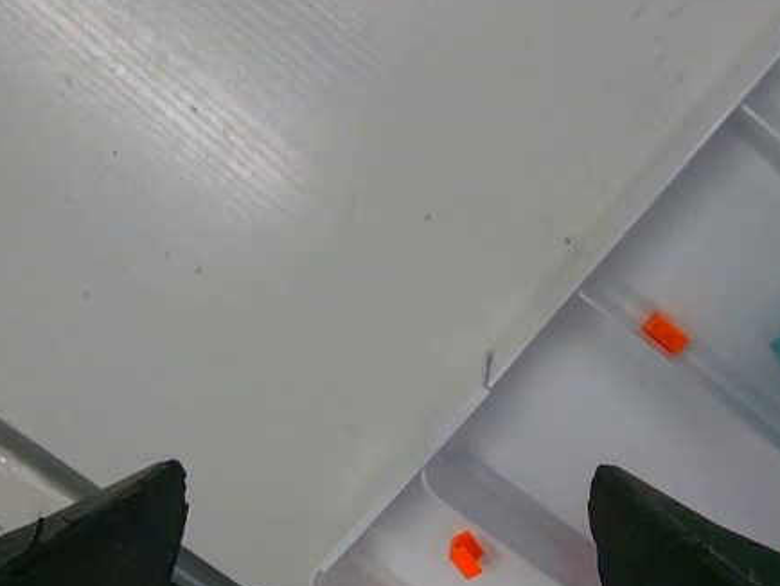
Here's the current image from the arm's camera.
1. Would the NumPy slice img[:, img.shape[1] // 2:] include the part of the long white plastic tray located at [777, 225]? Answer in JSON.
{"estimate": "yes"}
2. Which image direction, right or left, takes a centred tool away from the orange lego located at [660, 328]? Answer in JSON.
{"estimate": "left"}
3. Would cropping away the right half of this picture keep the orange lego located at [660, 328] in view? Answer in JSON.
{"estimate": "no"}
